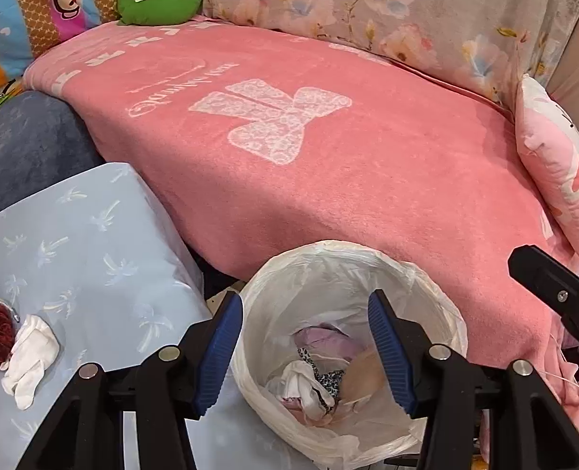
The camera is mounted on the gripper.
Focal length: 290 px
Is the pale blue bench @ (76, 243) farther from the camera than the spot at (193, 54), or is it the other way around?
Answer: spot at (193, 54)
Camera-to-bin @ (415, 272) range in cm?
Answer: 32.6
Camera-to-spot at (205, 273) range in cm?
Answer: 54.7
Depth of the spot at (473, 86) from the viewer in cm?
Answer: 65.5
